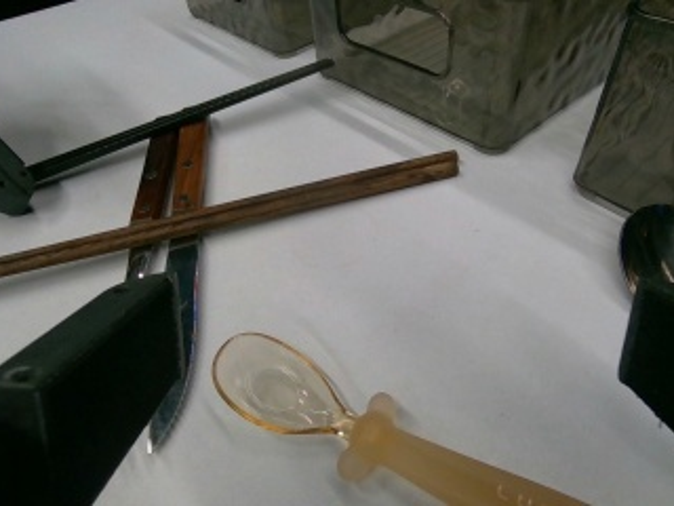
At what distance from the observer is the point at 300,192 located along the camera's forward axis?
21.2 centimetres

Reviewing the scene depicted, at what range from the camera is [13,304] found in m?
0.199

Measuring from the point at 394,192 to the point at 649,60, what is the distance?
0.364ft

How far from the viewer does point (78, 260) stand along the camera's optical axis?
0.213 m

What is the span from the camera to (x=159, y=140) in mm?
257

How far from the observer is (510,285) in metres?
0.175

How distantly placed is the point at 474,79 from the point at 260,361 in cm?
15.9

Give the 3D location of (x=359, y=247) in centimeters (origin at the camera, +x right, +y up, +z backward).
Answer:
(1.0, 0.2, -19.8)

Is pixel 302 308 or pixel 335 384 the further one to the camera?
pixel 302 308

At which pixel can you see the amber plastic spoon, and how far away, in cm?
(329, 412), 14.8 cm

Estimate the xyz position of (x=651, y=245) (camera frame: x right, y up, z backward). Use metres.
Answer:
(0.113, 0.003, -0.160)

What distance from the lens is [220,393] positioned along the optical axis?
15.8 centimetres

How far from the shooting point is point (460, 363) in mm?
156

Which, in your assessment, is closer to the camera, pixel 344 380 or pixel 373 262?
pixel 344 380

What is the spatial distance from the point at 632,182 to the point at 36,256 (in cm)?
25.2

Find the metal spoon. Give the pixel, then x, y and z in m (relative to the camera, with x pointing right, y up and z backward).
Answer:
[670, 247], at (0.119, 0.002, -0.158)

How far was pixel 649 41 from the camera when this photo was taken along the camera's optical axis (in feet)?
0.500

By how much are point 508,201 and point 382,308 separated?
8.2 cm

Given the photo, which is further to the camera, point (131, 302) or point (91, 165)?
point (91, 165)
